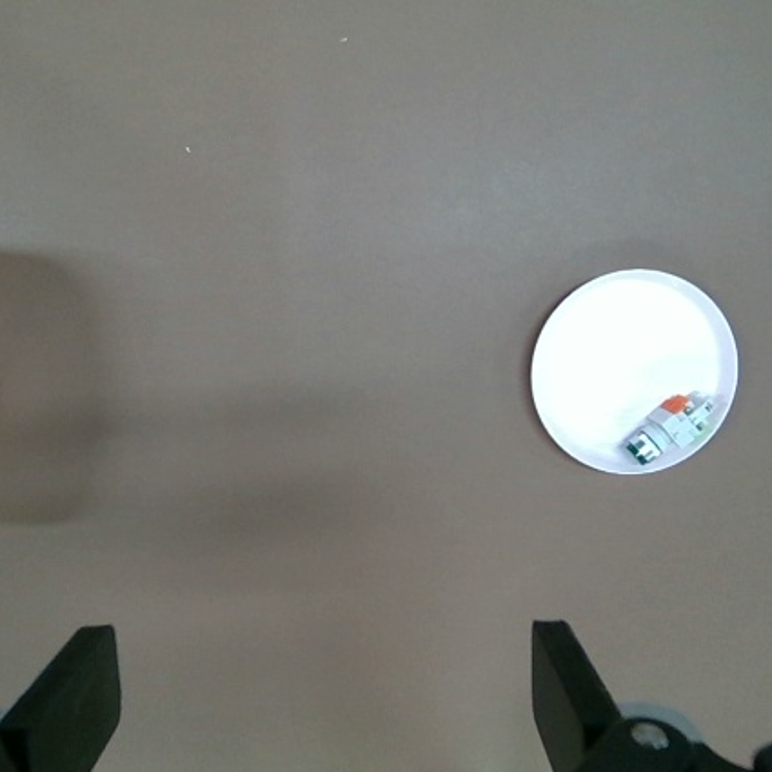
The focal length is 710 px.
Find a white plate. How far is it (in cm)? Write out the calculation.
Pixel: (634, 340)
Endpoints: (577, 458), (692, 286)
Apparent size = √((692 − 577)² + (458 − 286)²) = 207 px
Real size ≈ 18.5 cm
Depth = focal length × real size / apparent size = 710 × 18.5 / 207 = 63.5 cm
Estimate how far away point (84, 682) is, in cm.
13.2
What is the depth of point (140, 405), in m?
0.656
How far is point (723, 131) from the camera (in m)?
0.615
